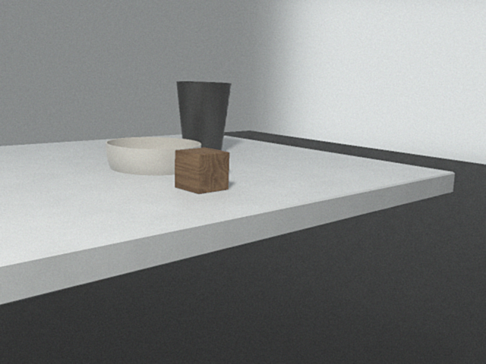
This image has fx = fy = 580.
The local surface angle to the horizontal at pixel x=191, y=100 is 83 degrees.
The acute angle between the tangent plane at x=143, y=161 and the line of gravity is 7 degrees.
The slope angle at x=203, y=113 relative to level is 83 degrees.
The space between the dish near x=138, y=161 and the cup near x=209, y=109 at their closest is 2.6in.
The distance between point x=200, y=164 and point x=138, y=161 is 4.9in.
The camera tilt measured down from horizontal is 11 degrees.
